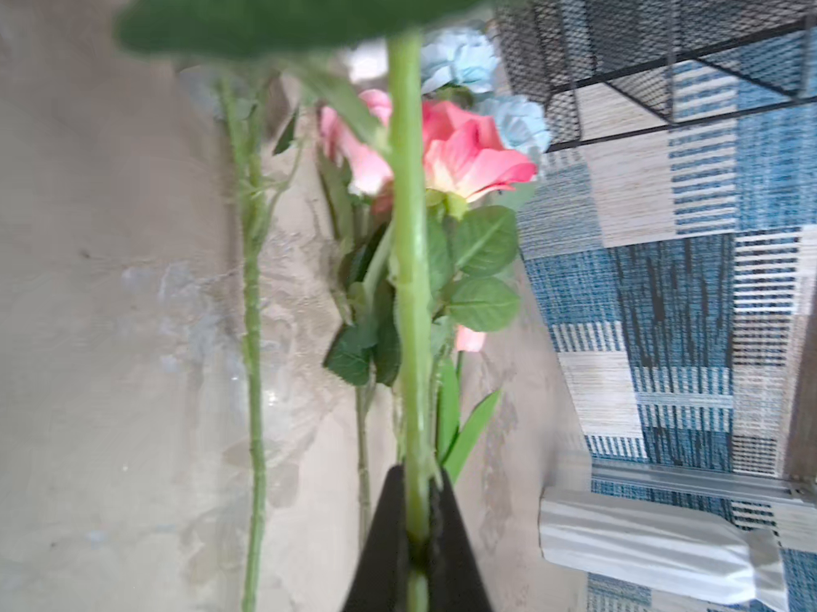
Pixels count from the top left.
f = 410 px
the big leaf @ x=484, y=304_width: 4.1 cm
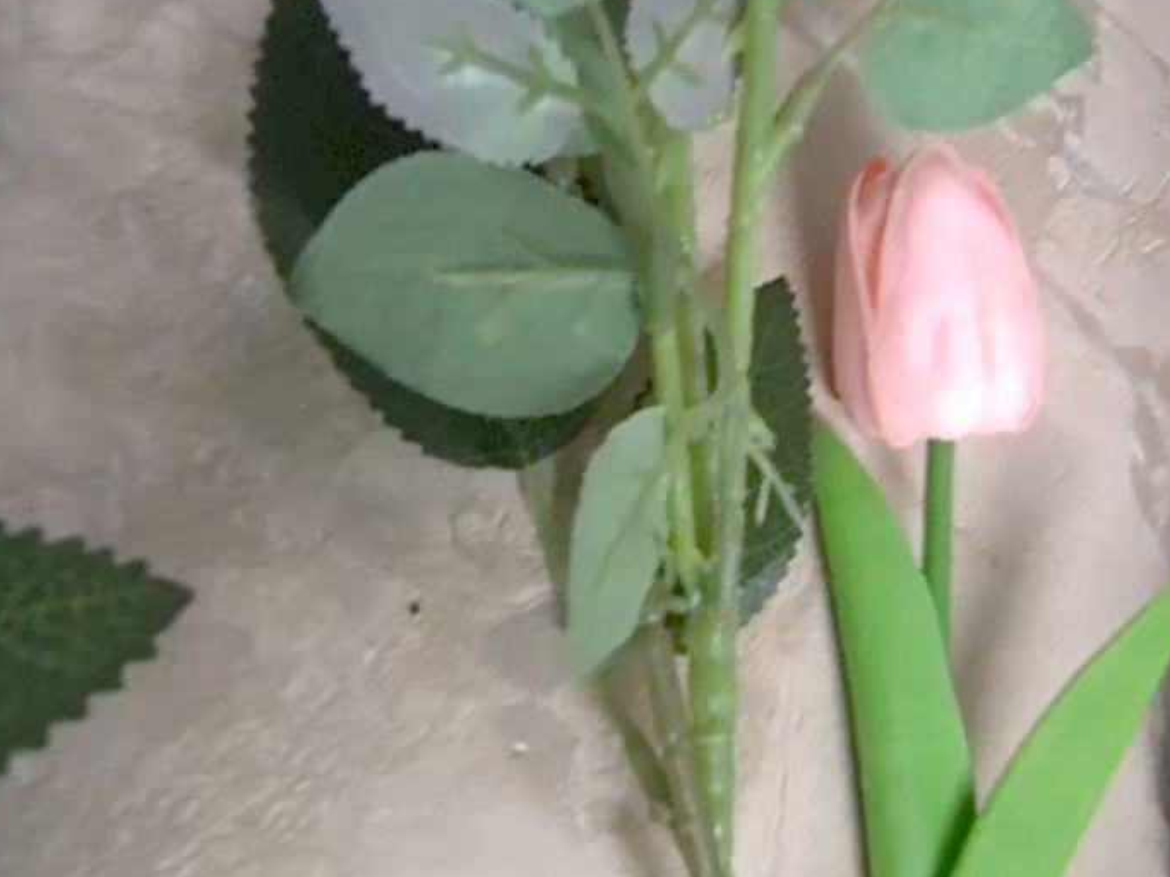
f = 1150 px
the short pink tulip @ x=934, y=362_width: 3.1 cm
